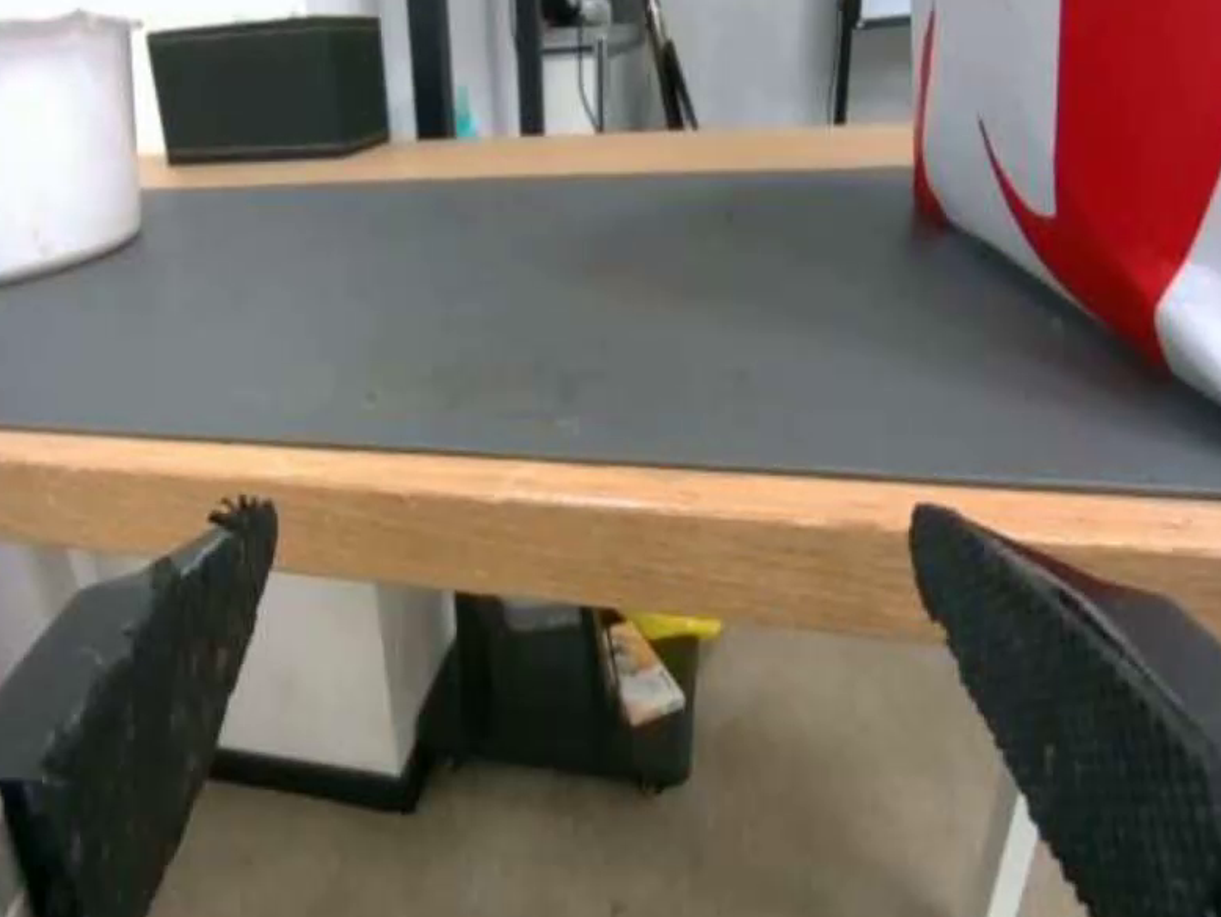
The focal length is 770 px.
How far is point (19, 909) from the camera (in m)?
0.069
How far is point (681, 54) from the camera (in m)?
2.698
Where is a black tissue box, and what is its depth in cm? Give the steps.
Position in the image: (278, 88)
Opposite edges: (159, 101), (383, 80)
Size in pixels = sqrt((383 - 159)^2 + (101 - 80)^2) = 225 px
Real size: about 22.2 cm
Distance from the camera = focal length * real size / size in pixels = 770 * 22.2 / 225 = 76.0 cm
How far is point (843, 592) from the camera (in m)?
0.222
